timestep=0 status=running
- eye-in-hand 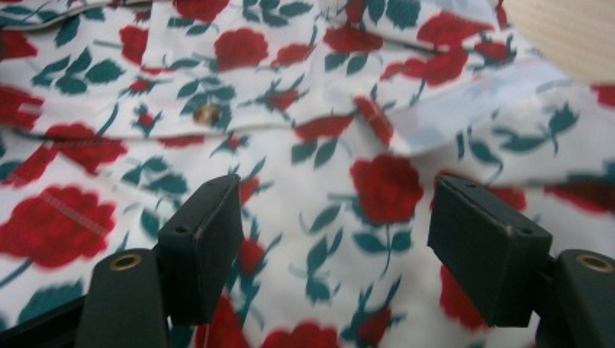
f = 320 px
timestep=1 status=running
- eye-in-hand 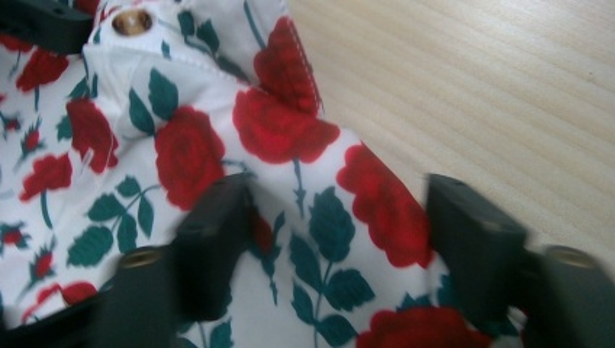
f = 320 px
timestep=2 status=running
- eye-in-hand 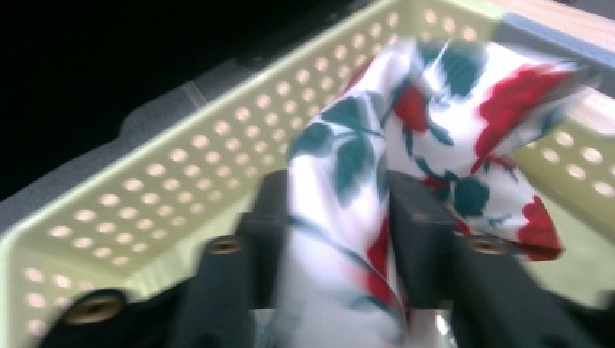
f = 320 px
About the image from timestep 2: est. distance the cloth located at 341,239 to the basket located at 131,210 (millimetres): 163
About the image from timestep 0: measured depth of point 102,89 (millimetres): 177
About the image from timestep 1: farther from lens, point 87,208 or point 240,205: point 87,208
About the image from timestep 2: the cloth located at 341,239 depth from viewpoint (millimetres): 76
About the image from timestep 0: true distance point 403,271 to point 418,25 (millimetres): 143
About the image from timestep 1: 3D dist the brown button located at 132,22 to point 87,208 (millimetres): 64
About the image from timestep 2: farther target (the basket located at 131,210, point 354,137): basket located at 131,210
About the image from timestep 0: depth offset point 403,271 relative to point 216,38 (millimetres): -56
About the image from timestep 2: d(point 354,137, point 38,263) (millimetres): 183
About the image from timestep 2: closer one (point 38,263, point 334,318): point 334,318
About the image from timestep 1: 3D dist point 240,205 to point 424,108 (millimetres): 88
